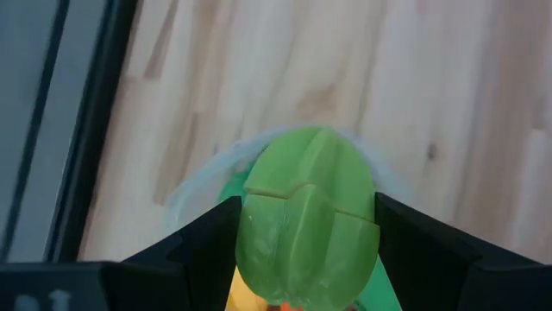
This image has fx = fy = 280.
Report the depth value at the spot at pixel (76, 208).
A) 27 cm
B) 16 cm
A)
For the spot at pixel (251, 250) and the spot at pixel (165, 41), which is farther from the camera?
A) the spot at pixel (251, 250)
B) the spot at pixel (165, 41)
B)
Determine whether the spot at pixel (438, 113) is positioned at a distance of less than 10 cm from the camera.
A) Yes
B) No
B)
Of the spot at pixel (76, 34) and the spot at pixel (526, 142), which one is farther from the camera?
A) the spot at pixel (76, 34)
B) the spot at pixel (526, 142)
A)
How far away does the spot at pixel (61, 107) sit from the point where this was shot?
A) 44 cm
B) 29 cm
B)
